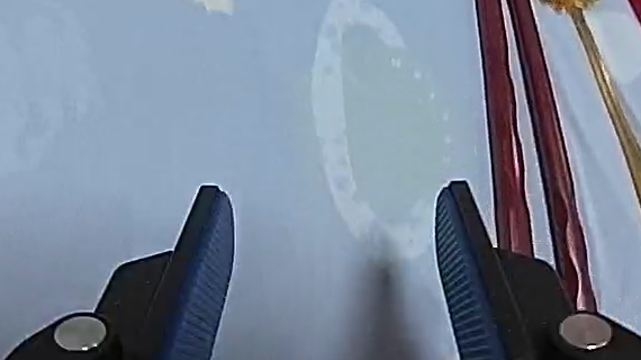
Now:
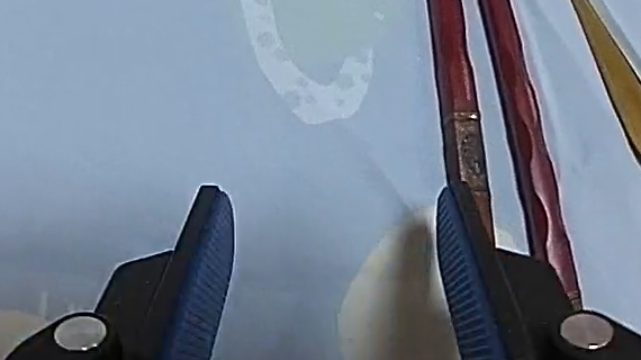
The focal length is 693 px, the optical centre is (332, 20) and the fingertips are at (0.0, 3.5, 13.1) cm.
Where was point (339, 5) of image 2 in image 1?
[409, 149]
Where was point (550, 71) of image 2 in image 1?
[597, 211]
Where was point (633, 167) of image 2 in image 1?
out of view
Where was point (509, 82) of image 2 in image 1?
[561, 224]
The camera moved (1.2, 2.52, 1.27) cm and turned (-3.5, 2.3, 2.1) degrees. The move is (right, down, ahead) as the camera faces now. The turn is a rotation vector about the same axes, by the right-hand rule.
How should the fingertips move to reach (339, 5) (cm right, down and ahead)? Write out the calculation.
Same point in image 1: (409, 149)
Lens distortion: small
Corrected for the turn = (409, 149) rotated by (3.5, -2.3, -2.1) degrees = (384, 103)
Disparity in y = 103 - 5 = 98 px
Pixels from centre = 103 - 20 = 83 px
Depth = (focal length × move down - pixels from centre × move ahead) / disparity = (693 × 2.52 - 83 × 1.27) / 98 = (1746.36 - 105.41) / 98 = 1640.95 / 98 = 16.7 cm
Right of the camera = (x - centre x) × depth / focal length = (339 - 332) × 16.7 / 693 = 0.2 cm
Down from the camera = (y - centre y) × depth / focal length = (5 - 20) × 16.7 / 693 = -0.4 cm
Offset = (right, down, depth) - fingertips = (0.2, -0.4, 16.7) - (0.0, 3.5, 13.1) = (0.2, -3.9, 3.6) cm
Would the fingertips close on that exact spot? no
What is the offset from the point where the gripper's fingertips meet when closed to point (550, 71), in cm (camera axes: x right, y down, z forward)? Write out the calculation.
Same point in image 1: (597, 211)
Lens distortion: too large to triangulate
Depth ≈ 16.4 cm
Right of the camera ≈ 5.4 cm
Down from the camera ≈ 1.3 cm
Offset = (right, down, depth) - fingertips = (5.4, 1.3, 16.4) - (0.0, 3.5, 13.1) = (5.4, -2.2, 3.3) cm
Would the fingertips close on that exact spot? no
